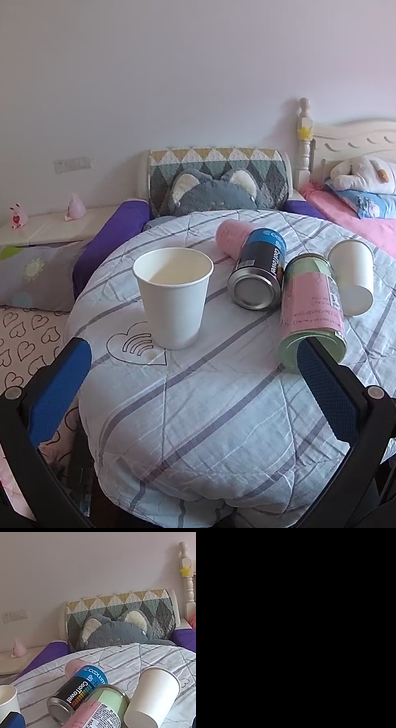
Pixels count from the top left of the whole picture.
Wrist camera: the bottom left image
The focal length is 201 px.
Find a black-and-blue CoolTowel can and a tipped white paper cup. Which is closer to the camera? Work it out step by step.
Black-and-blue CoolTowel can: at (78, 691), depth ≈ 32.6 cm
Tipped white paper cup: at (152, 699), depth ≈ 27.0 cm
Compare the depths: 27.0 < 32.6
Answer: tipped white paper cup
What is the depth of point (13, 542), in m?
1.234
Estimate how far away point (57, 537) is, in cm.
120.2
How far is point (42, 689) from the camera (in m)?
0.451
